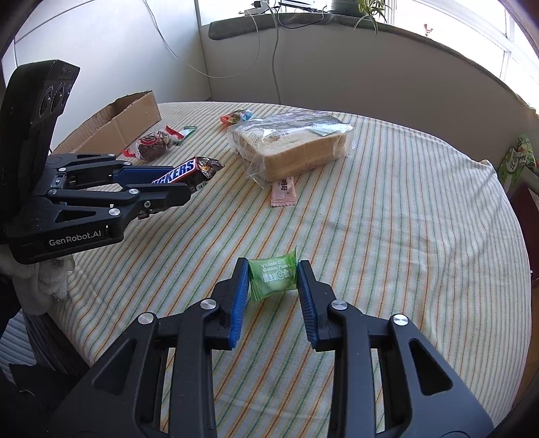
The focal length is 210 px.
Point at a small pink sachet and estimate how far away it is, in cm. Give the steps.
Pixel: (284, 192)
Edges: (271, 193), (295, 190)
Apparent size = sqrt((295 - 271)^2 + (193 - 190)^2) = 24 px
Physical size: about 2.2 cm
Depth = focal length * physical size / apparent size = 210 * 2.2 / 24 = 19.3 cm
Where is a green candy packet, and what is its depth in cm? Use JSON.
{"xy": [274, 280], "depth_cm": 11.7}
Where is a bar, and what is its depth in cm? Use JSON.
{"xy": [179, 172], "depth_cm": 15.5}
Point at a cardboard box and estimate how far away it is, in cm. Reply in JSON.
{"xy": [118, 125], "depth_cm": 24.4}
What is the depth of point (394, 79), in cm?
42.4
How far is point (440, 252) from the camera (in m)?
0.130
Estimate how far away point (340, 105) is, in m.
0.564
